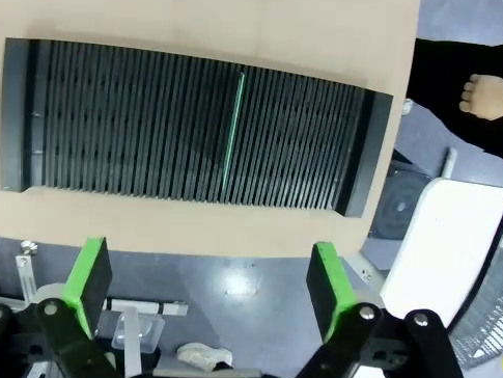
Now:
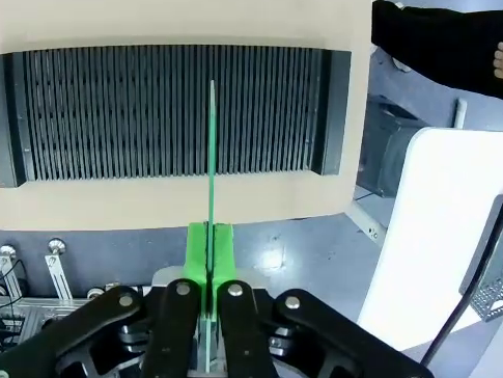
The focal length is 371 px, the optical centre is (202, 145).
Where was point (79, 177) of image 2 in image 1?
[92, 189]
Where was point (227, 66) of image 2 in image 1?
[271, 92]
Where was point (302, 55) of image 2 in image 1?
[345, 92]
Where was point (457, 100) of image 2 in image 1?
[448, 148]
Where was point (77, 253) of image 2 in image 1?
[48, 259]
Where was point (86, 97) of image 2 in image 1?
[115, 102]
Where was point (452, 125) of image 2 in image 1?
[440, 173]
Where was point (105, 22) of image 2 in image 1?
[148, 23]
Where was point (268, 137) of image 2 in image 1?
[298, 172]
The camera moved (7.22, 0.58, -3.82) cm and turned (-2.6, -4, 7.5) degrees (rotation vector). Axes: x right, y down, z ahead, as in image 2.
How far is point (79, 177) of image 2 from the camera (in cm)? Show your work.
Match in image 1: (92, 189)
Lens distortion: too large to triangulate
Estimated depth ≈ 49.1 cm
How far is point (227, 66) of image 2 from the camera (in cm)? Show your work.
Match in image 1: (271, 92)
Lens distortion: small
Corrected for the turn = (271, 92) rotated by (2.6, 4, -7.5) degrees = (290, 63)
Shift in x = 290 − 227 = 63 px
Pixels from centre = 290 − 202 = 88 px
Depth = (focal length × move right − pixels from centre × move ahead) / shift = (371 × 7.22 − 88 × (-3.82)) / 63 = (2678.62 − (-336.16)) / 63 = 3014.78 / 63 = 47.9 cm
